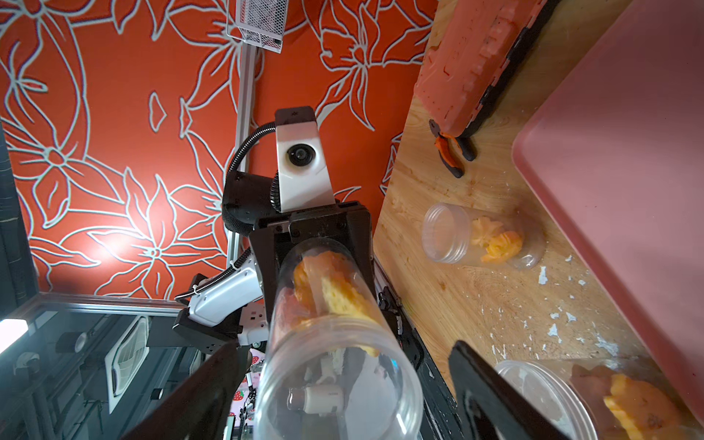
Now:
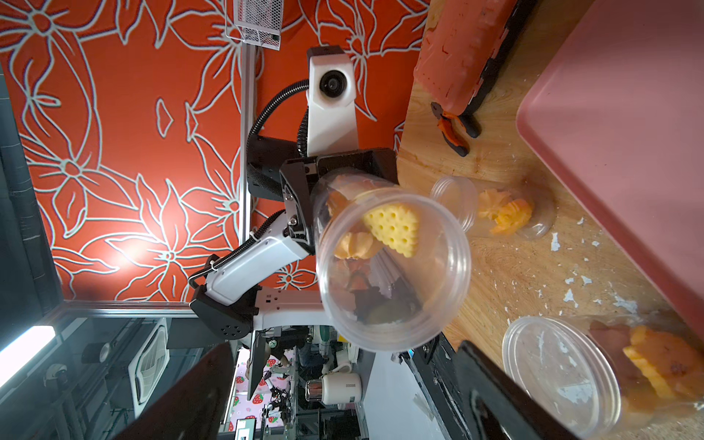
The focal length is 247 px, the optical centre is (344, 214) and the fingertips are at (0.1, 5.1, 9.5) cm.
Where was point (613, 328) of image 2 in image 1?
[594, 374]
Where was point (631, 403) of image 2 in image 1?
out of view
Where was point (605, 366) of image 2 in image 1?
[585, 418]
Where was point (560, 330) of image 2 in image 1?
[542, 377]
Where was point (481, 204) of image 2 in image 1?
[474, 232]
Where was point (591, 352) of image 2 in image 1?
[572, 402]
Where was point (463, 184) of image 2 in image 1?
[456, 213]
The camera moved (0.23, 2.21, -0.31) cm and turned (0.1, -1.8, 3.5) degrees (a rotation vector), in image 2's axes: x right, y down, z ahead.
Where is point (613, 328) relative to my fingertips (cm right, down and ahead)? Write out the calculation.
In image 1: (594, 374)
Lens distortion: small, but non-square pixels can throw off triangulation
Depth ~ 18.2 cm
Right of the camera ~ 19.9 cm
Down from the camera ~ 7.9 cm
Offset = (right, down, depth) - fingertips = (19.9, 7.9, 18.2) - (0.1, 5.1, 9.5) = (19.8, 2.8, 8.7) cm
Would the fingertips close on that exact spot? no
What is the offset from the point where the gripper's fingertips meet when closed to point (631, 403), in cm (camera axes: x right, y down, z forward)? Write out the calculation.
In image 1: out of view, so can't triangulate
Depth ~ 15.7 cm
Right of the camera ~ 18.3 cm
Down from the camera ~ 11.2 cm
Offset = (right, down, depth) - fingertips = (18.3, 11.2, 15.7) - (0.1, 5.1, 9.5) = (18.2, 6.1, 6.2) cm
Would the fingertips close on that exact spot? no
